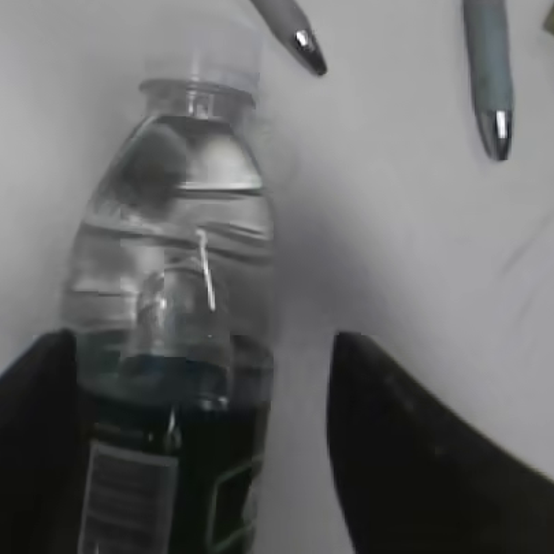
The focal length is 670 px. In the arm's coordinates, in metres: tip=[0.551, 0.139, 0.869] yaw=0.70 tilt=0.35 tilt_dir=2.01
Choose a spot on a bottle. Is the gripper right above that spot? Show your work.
Bottle: pixel (168, 307)
Going straight down, the gripper lands at: (183, 347)
Gap right in the picture ≈ -0.003 m
Gap up in the picture ≈ 0.009 m
Picture right, in the arm's axes = (cos(yaw), sin(yaw)) = (cos(0.70), sin(0.70)) = (0.765, 0.644)
Picture up, in the arm's axes = (-sin(yaw), cos(yaw)) = (-0.644, 0.765)
Move = gap right · picture right + gap up · picture up = -0.003 · (0.765, 0.644) + 0.009 · (-0.644, 0.765) = (-0.008, 0.005) m
Target = tip + move = (0.551, 0.139) + (-0.008, 0.005) = (0.543, 0.144) m
Length of the move = √((-0.008)² + 0.005²) = 0.009 m
Lined up (within 0.02 m)? 0.009 < 0.02, so yes
